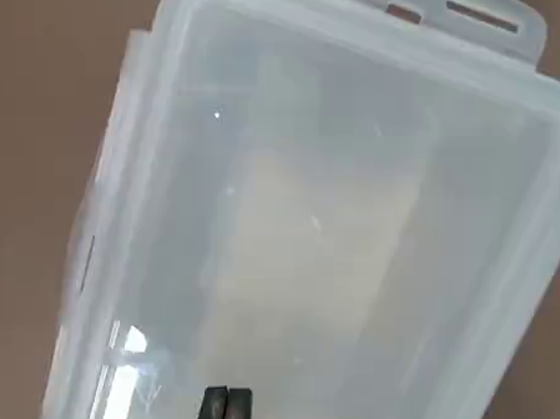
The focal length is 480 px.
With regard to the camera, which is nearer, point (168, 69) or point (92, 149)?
point (168, 69)

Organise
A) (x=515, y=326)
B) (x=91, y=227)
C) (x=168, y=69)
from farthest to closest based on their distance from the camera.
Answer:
1. (x=91, y=227)
2. (x=515, y=326)
3. (x=168, y=69)

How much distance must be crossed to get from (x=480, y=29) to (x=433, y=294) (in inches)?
5.85

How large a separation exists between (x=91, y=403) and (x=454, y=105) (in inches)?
9.36

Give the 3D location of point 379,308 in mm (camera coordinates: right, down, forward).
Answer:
(60, 60, 293)

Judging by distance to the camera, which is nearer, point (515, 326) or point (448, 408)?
point (515, 326)

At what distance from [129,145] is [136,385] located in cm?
15.9

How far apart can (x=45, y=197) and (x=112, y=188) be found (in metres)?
0.096

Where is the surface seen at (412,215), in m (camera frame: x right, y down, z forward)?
(0.075, 0.004, 0.280)

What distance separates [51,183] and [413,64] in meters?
0.209

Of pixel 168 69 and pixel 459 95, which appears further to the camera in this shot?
pixel 459 95

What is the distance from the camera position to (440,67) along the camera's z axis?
17.2 centimetres

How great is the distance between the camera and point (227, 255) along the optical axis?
28.3 centimetres

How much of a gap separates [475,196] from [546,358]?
12.4 cm

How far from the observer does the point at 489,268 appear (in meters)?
0.272

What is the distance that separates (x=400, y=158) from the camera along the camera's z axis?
0.274 m

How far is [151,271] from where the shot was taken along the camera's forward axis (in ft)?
0.918

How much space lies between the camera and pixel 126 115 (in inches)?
7.65

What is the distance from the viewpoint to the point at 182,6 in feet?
0.537

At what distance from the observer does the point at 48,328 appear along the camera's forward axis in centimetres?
29.2

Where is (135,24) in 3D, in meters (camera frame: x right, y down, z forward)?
(-0.078, -0.099, 0.261)

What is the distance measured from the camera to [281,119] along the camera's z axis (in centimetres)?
26.8

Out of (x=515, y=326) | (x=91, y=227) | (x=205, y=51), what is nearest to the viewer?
(x=205, y=51)
